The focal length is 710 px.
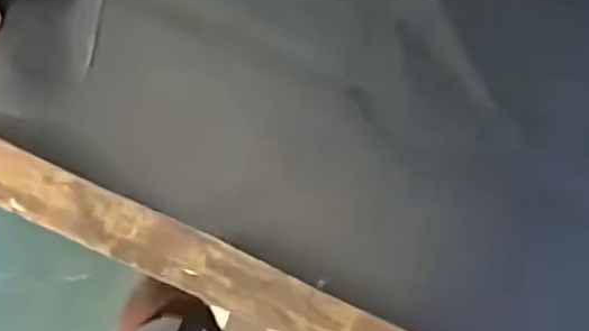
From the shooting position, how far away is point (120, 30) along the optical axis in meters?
0.45

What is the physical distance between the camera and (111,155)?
0.45 metres

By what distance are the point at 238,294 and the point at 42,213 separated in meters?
0.13

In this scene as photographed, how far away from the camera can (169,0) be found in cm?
45.1

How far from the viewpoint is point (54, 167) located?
46.6 centimetres

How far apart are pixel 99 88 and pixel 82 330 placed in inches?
34.37

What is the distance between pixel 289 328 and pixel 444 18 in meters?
0.21

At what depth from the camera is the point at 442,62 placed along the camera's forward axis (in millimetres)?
432

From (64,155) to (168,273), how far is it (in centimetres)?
9.5

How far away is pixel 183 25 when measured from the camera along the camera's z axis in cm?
44.9

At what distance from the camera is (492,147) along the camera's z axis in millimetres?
447

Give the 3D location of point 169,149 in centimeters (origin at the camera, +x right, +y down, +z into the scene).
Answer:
(-7.3, -1.0, 44.5)

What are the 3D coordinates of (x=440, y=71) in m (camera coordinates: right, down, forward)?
(0.092, -0.059, 0.434)

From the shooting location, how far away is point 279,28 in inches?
17.51

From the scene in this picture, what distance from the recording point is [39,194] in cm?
46.7

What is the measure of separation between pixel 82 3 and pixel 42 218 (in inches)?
5.27

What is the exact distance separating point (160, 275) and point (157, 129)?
9.0 cm

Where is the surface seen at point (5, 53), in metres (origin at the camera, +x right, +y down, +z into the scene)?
(-0.170, -0.068, 0.462)
